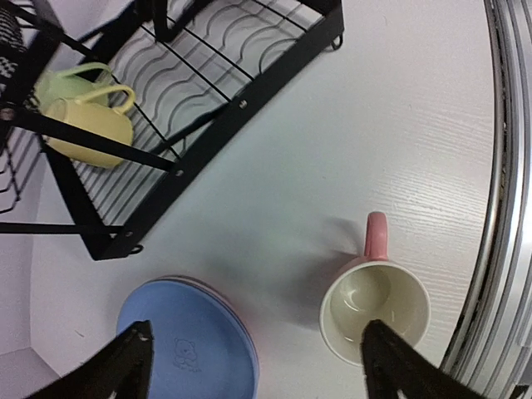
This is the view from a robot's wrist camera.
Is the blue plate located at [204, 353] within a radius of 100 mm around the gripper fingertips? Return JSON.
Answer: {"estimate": false}
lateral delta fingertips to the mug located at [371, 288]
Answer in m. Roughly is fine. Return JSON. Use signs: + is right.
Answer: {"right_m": 0.11}
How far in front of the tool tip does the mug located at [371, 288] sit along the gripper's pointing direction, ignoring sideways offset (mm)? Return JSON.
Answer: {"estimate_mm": 134}
